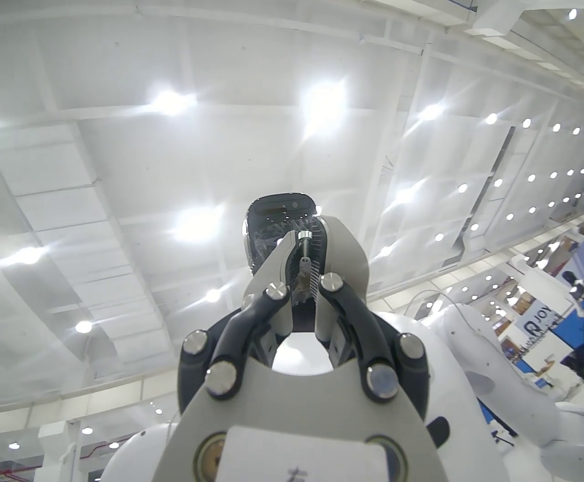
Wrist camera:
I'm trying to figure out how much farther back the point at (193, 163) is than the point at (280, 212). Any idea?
around 2.48 metres

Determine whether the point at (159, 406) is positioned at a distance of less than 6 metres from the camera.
yes

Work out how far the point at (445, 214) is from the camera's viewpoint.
around 4.78 metres

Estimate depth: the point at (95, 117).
around 2.34 metres

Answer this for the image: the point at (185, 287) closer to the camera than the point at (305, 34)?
no

